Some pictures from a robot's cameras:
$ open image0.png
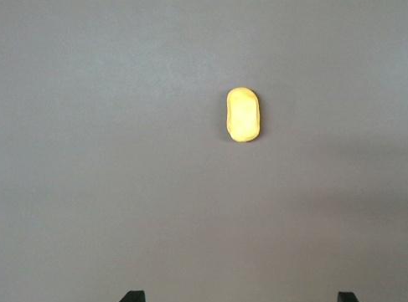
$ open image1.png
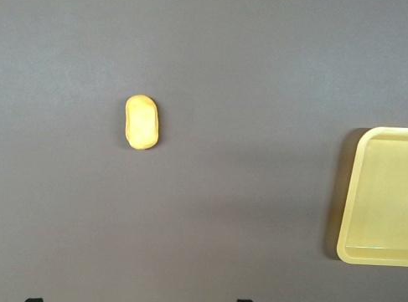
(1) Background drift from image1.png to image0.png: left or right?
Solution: right
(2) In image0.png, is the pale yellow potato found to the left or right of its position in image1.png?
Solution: right
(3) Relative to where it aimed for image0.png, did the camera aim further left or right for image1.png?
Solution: right
